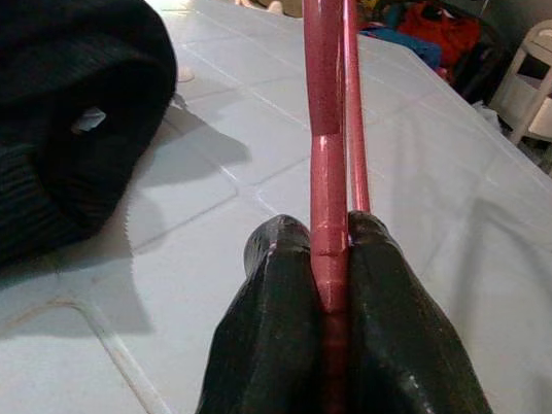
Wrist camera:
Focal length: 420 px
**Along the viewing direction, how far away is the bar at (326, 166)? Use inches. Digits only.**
3.2

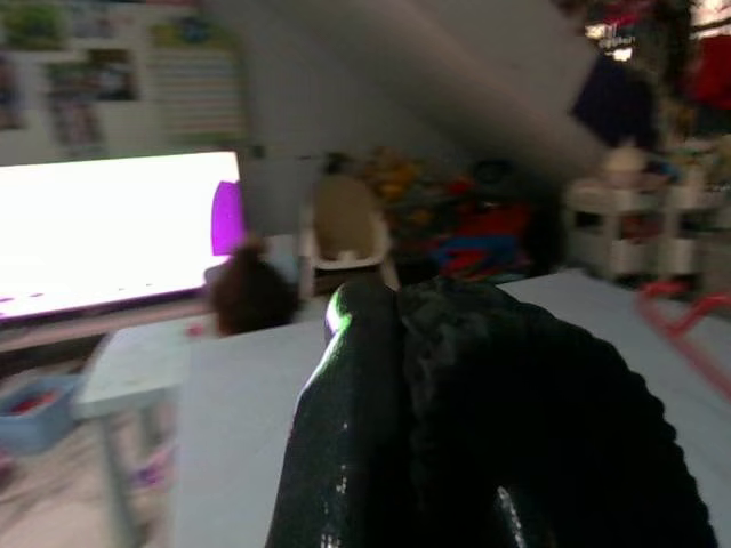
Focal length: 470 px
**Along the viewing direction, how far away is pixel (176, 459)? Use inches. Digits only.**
17.2

